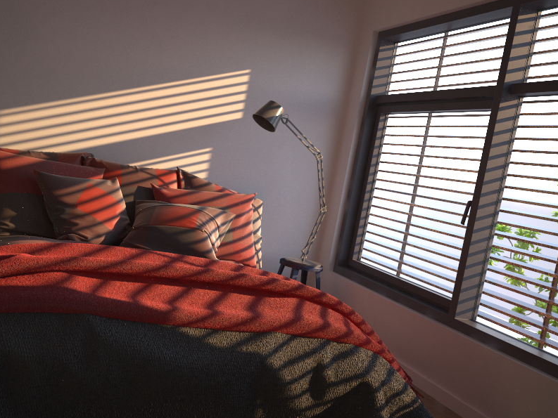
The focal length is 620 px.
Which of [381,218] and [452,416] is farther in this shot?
[381,218]

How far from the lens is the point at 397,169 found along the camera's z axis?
4.67 m

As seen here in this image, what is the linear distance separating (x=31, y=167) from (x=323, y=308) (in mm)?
2025

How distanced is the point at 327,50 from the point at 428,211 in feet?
5.33

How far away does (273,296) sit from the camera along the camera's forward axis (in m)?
2.96

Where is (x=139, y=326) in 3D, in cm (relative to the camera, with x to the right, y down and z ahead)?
(-55, 47, 245)

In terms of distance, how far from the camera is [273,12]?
482 cm

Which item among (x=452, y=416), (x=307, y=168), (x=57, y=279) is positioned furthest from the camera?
(x=307, y=168)

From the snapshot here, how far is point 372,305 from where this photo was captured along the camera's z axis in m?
4.39

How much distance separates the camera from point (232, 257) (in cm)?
404

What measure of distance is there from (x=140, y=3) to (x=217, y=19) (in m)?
0.57

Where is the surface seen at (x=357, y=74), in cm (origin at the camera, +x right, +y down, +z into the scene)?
(63, -109, 509)

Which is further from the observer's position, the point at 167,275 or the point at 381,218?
the point at 381,218

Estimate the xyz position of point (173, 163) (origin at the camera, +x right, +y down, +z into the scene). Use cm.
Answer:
(-80, -34, 467)

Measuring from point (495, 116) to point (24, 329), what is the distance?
2737mm

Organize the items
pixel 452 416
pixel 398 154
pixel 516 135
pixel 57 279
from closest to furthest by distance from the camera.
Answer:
pixel 57 279 < pixel 452 416 < pixel 516 135 < pixel 398 154

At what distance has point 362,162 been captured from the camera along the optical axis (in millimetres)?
4990

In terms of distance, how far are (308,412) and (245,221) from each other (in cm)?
180

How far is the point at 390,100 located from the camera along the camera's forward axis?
15.7 ft

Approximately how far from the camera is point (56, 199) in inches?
142

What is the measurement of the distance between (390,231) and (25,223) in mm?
2529

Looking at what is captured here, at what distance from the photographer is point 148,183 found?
4262 millimetres

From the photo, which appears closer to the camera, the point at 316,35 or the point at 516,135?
the point at 516,135
